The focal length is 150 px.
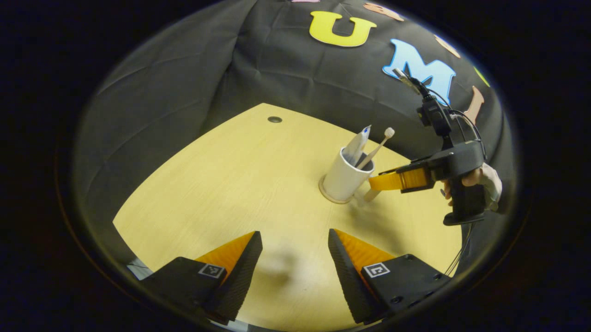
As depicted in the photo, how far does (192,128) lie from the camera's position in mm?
767

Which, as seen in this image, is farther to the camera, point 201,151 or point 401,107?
point 401,107

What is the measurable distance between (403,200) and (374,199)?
0.494 ft

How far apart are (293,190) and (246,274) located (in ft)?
0.874

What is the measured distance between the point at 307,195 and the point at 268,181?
0.099 m

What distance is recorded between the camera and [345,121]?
29.56 inches

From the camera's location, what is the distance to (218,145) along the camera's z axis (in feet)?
1.289

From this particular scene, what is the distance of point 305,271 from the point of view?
0.202m

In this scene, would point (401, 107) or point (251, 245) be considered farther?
point (401, 107)

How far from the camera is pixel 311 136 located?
55.3 centimetres

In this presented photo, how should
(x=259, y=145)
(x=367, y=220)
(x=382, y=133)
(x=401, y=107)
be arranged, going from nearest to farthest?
(x=367, y=220) < (x=259, y=145) < (x=401, y=107) < (x=382, y=133)

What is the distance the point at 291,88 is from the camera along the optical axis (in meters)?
0.747

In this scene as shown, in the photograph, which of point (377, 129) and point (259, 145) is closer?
point (259, 145)

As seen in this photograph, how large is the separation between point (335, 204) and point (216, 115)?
1130 millimetres

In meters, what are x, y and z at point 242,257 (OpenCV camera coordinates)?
(-0.043, 0.082, 0.090)

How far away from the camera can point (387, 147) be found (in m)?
0.730

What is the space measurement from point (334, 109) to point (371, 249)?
795 mm

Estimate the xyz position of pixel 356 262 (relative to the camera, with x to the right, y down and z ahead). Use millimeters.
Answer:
(45, 80, 79)

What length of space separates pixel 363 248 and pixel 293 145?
416 millimetres

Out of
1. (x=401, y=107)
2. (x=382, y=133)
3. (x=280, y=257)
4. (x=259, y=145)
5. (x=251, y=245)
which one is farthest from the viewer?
(x=382, y=133)

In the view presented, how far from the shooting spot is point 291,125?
23.09 inches

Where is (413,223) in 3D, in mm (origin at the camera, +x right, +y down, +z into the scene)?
(390, 211, 329)

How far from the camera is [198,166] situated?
31.5 centimetres
